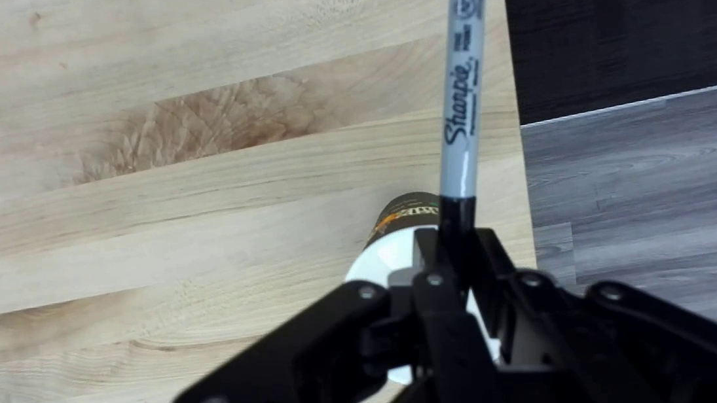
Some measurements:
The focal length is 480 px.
**Distance from camera: which is greater, the Sharpie marker at (463, 107) or the spot at (657, 31)?
A: the spot at (657, 31)
B: the Sharpie marker at (463, 107)**
A

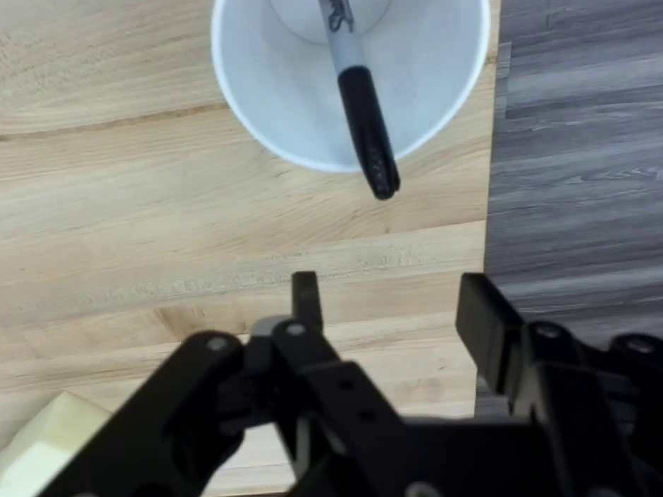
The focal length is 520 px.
**Distance from camera: which is greater, the spot at (438, 330) or the spot at (324, 376)?
A: the spot at (324, 376)
B: the spot at (438, 330)**
B

